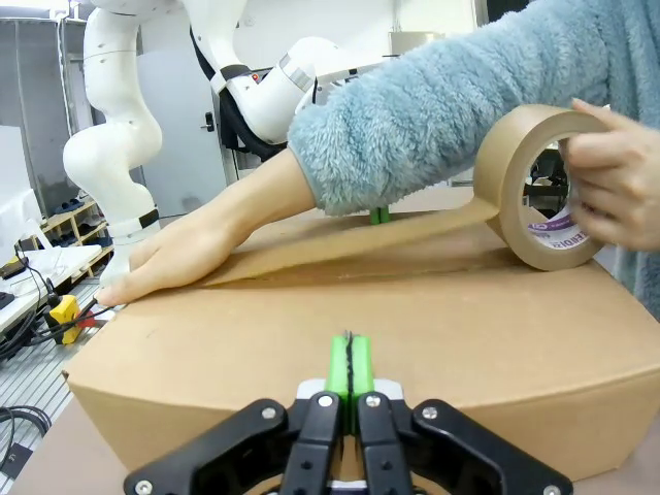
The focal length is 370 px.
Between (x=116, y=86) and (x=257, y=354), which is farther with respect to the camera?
(x=116, y=86)

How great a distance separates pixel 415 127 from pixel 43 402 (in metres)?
0.69

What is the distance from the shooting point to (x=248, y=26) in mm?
3449

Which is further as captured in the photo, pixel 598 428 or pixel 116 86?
pixel 116 86

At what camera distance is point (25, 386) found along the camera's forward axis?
494mm

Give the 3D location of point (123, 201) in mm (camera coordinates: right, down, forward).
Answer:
(-396, -105, 622)

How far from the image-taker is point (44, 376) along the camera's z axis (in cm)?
52.3

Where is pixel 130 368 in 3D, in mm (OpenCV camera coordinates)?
(-111, 62, 176)

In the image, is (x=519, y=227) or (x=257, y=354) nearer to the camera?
(x=257, y=354)

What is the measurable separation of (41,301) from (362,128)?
912 millimetres

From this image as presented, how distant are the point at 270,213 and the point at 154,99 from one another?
4.09 meters

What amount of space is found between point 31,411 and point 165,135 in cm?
383.5

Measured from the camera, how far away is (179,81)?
342.3 cm

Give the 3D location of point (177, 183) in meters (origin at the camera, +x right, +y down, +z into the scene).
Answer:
(-1.750, -0.841, 3.916)

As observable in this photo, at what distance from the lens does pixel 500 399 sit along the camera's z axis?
13.5cm

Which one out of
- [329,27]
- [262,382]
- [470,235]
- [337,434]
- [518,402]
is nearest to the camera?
[337,434]

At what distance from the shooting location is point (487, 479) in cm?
7.5

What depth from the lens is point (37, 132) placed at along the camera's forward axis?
2.30m

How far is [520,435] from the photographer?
0.14 meters

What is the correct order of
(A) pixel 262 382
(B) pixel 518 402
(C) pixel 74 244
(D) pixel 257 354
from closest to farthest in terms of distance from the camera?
1. (B) pixel 518 402
2. (A) pixel 262 382
3. (D) pixel 257 354
4. (C) pixel 74 244

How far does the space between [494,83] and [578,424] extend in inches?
9.19

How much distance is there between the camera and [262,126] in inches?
20.32

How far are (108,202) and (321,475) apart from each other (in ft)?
2.26
